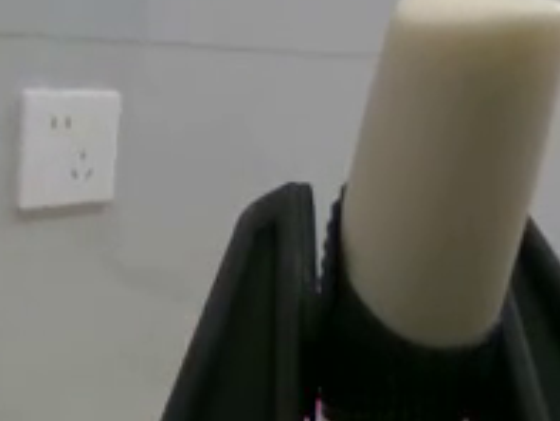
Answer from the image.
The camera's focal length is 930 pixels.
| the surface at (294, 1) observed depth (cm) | 76.1 |
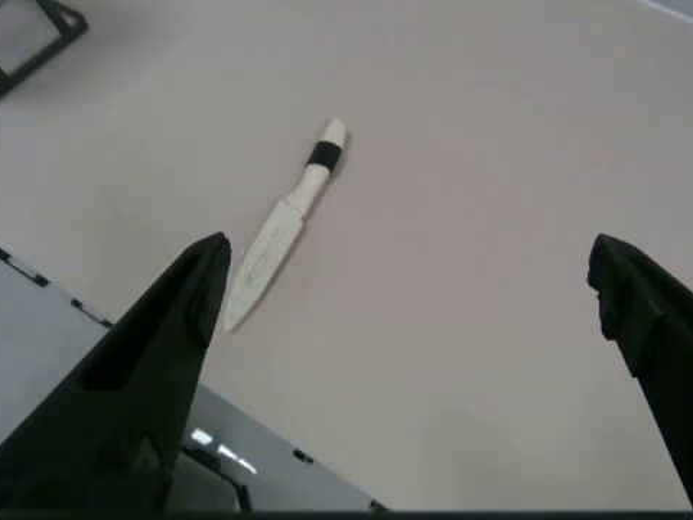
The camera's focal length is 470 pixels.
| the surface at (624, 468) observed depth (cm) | 30.7 |
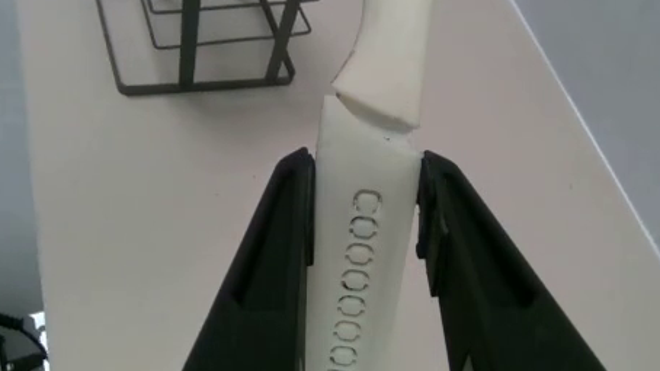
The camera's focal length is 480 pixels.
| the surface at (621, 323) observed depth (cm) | 42.4 |
